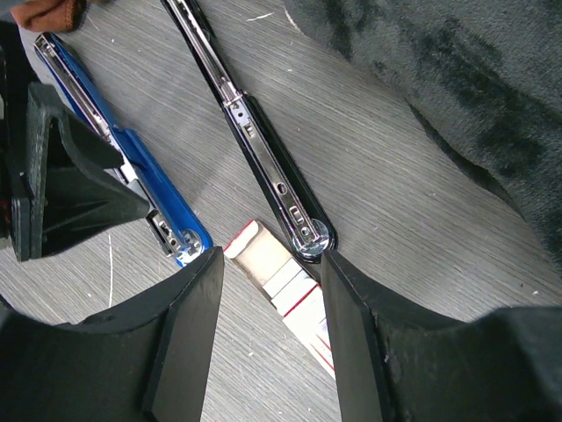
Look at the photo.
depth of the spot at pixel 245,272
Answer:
0.285 m
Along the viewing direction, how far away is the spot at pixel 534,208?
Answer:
0.143 m
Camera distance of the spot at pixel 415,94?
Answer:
0.167 m
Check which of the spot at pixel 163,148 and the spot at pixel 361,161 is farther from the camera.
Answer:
the spot at pixel 163,148
